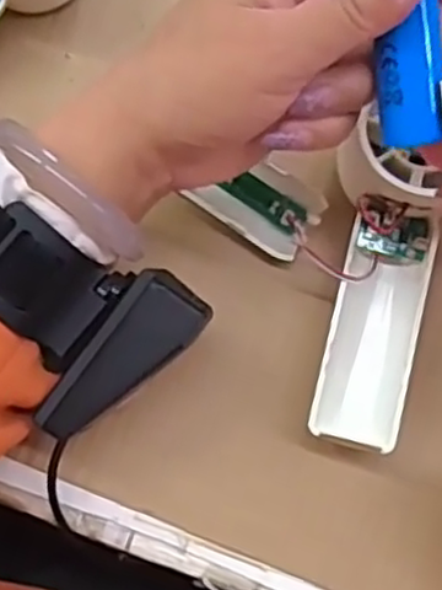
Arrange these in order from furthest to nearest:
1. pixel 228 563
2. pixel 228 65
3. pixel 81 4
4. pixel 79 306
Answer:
1. pixel 81 4
2. pixel 228 563
3. pixel 79 306
4. pixel 228 65

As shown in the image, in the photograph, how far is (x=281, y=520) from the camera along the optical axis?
13.40 inches

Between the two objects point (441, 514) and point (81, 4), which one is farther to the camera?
point (81, 4)

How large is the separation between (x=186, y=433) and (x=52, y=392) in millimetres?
72

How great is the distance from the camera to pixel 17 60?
374 millimetres

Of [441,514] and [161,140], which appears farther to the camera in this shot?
[441,514]

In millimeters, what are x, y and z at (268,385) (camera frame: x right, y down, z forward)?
(20, 38, 353)

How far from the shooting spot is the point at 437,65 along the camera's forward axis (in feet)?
0.874

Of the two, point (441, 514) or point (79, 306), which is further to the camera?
point (441, 514)

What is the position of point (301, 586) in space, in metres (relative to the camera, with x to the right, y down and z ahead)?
(0.031, 0.113, 0.335)

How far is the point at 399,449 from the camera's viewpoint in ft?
1.128

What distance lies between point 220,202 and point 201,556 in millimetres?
144

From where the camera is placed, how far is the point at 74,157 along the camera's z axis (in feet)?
0.918

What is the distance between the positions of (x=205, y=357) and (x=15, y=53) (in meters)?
0.165

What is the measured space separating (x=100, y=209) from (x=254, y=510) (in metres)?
0.141

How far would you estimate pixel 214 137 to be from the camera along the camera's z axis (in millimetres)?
270

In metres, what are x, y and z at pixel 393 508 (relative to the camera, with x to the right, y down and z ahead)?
(0.068, 0.084, 0.340)

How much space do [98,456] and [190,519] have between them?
0.147 feet

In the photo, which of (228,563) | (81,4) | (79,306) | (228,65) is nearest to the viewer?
(228,65)

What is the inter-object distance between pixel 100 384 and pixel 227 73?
0.392 feet

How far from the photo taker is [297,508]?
34.1cm

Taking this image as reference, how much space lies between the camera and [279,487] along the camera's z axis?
34.3 cm

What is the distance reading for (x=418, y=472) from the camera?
342 millimetres
